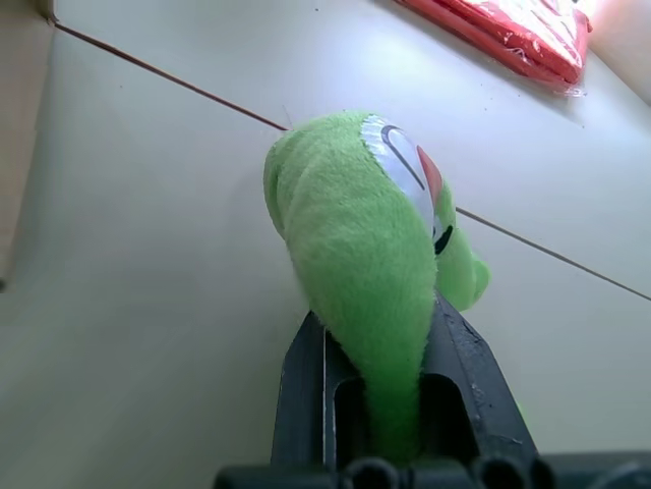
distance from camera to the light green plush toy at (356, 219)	2.6 inches.
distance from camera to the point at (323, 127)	3.4 inches.
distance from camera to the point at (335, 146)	3.0 inches.
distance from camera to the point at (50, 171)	4.9 inches.
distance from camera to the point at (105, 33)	6.7 inches.
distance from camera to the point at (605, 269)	9.0 inches.
